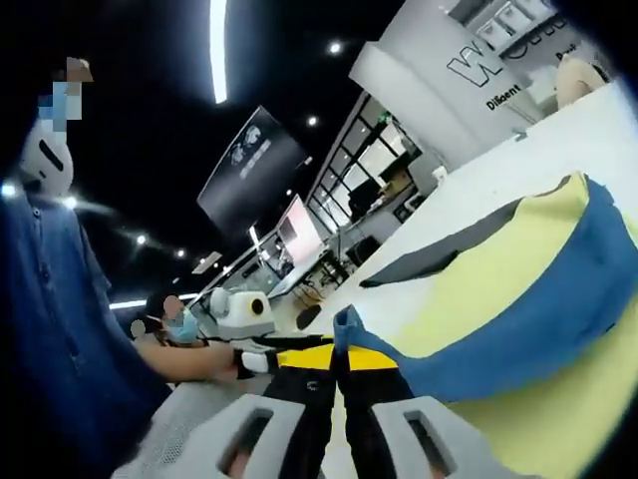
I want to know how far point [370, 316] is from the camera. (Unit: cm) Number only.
39
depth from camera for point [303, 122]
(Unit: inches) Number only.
127
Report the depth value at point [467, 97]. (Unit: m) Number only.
1.59
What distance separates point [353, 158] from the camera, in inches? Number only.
177
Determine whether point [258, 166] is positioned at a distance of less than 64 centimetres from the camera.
no
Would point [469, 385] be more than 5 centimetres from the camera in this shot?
yes
